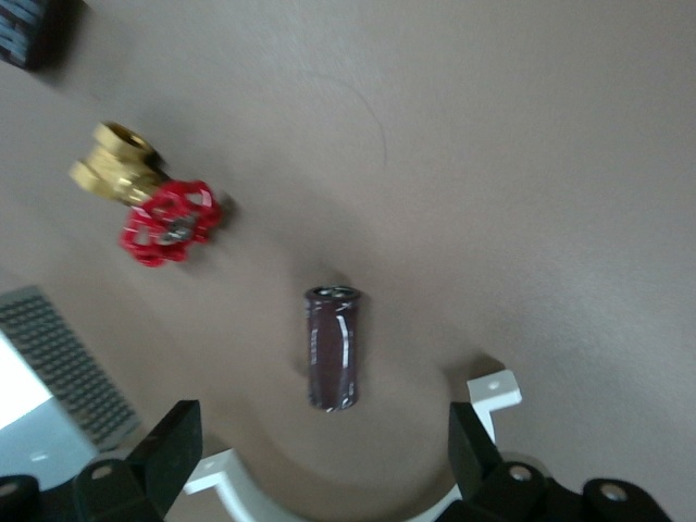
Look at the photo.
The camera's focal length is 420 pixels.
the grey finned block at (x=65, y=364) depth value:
24.4 centimetres
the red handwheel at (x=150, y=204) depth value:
18.9 centimetres
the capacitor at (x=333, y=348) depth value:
22.1 centimetres
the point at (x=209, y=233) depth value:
23.5 centimetres
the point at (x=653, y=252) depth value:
21.6 centimetres
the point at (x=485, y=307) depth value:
23.0 centimetres
